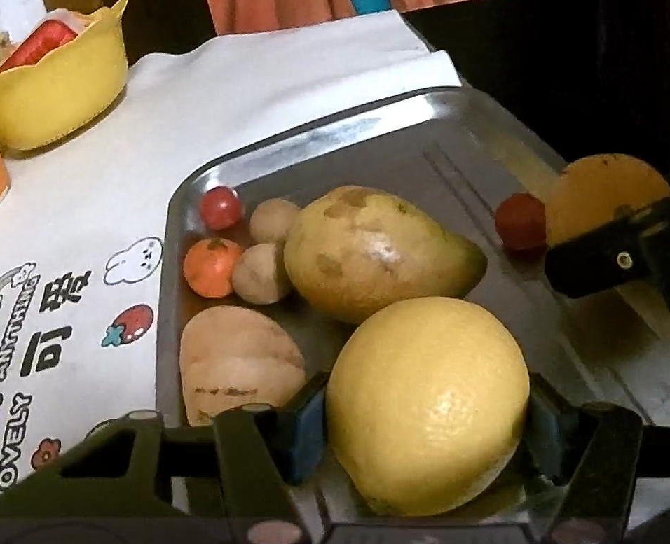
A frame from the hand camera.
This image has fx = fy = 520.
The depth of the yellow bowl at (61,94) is 43.2 centimeters.
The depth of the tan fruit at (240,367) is 15.5 centimeters.
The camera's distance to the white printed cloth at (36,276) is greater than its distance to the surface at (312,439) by 18.5 centimeters.
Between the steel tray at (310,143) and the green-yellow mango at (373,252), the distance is 16.4 centimeters.
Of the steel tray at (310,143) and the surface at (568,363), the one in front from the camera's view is the surface at (568,363).
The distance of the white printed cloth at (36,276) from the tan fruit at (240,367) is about 22.8 centimeters.
